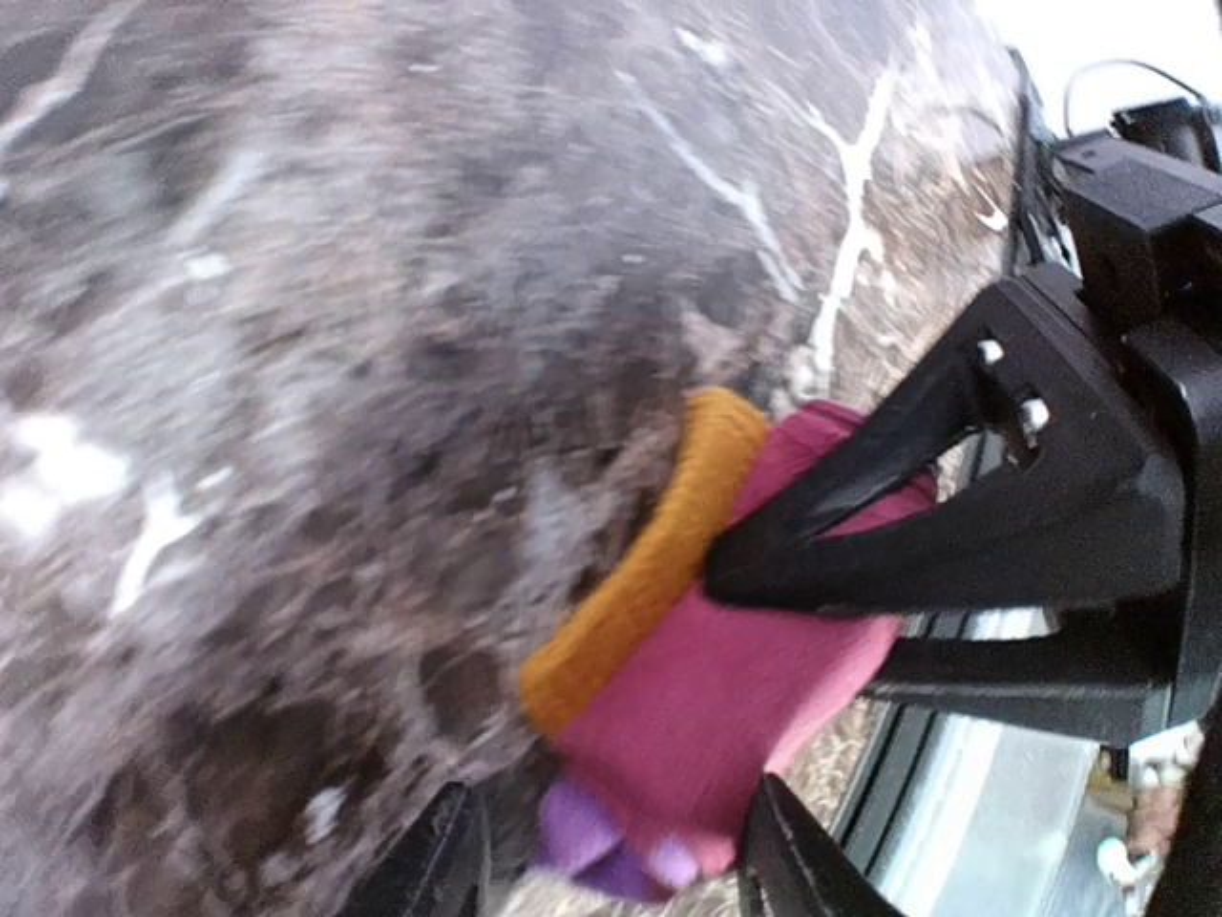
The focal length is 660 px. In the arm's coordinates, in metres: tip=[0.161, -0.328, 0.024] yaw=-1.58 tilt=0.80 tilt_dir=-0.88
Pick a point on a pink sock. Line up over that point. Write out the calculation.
Pink sock: pixel (711, 707)
Going straight down, the gripper lands at: (608, 803)
Offset right in the image ≈ 0.016 m
Offset up in the image ≈ 0.013 m
Image right, in the arm's axes = (cos(yaw), sin(yaw)) = (cos(-1.58), sin(-1.58)) = (-0.009, -1.000)
Image up, in the arm's axes = (-sin(yaw), cos(yaw)) = (1.000, -0.009)
Move = offset right * image right + offset up * image up = 0.016 * (-0.009, -1.000) + 0.013 * (1.000, -0.009) = (0.013, -0.016) m
New position = tip + move = (0.161, -0.328) + (0.013, -0.016) = (0.174, -0.344) m
Distance to move = sqrt(0.013^2 + (-0.016)^2) = 0.021 m
Lined up before the move (within 0.02 m)? 0.021 >= 0.02, so no
